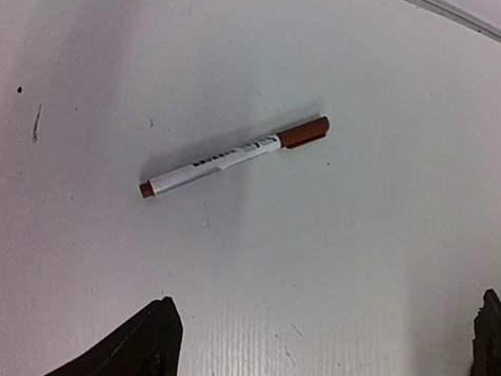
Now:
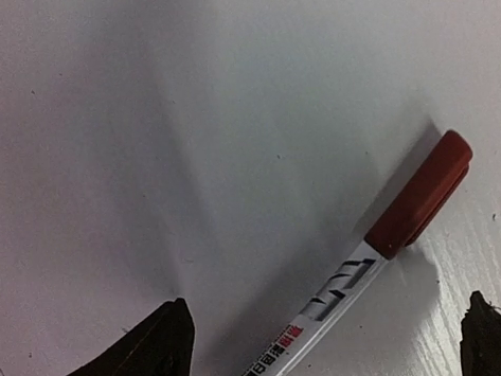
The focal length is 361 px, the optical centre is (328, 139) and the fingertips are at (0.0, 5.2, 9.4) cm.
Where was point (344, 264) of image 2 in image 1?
[265, 137]
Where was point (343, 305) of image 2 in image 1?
[257, 150]
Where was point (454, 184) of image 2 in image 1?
[317, 135]
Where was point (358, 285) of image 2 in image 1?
[267, 146]
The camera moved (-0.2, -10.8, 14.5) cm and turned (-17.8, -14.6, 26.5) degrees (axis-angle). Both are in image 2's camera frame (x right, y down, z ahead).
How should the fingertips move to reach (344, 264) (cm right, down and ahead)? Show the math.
Match in image 1: (265, 137)
Lens distortion: small
With the camera's turn undone = (265, 137) rotated by (17.8, 14.6, -26.5) degrees = (334, 34)
Parallax in y = 34 − 264 = -230 px
Pixels from centre = 34 − 139 = -105 px
Depth = (focal length × move down − pixels from centre × move ahead) / parallax = (361 × (-10.8) − (-105) × 14.5) / (-230) = (-3898.8 − (-1522.5)) / (-230) = -2376.3 / (-230) = 10.3 cm
Right of the camera = (x − centre x) × depth / focal length = (344 − 328) × 10.3 / 361 = 0.5 cm
Down from the camera = (y − centre y) × depth / focal length = (264 − 139) × 10.3 / 361 = 3.6 cm
From the fingertips = (right, down, depth) − fingertips = (0.5, 3.6, 10.3) − (0.0, 5.2, 9.4) = (0.5, -1.6, 0.9) cm
Between the fingers? maybe
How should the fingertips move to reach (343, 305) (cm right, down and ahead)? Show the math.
Match in image 1: (257, 150)
Lens distortion: large, but it mostly cancels out here
With the camera's turn undone = (257, 150) rotated by (17.8, 14.6, -26.5) degrees = (333, 50)
Parallax in y = 50 − 305 = -255 px
Pixels from centre = 50 − 139 = -89 px
Depth = (focal length × move down − pixels from centre × move ahead) / parallax = (361 × (-10.8) − (-89) × 14.5) / (-255) = (-3898.8 − (-1290.5)) / (-255) = -2608.3 / (-255) = 10.2 cm
Right of the camera ≈ 0.5 cm
Down from the camera ≈ 5.0 cm
From the fingertips = (right, down, depth) − fingertips = (0.5, 5.0, 10.2) − (0.0, 5.2, 9.4) = (0.5, -0.2, 0.8) cm
Between the fingers? maybe
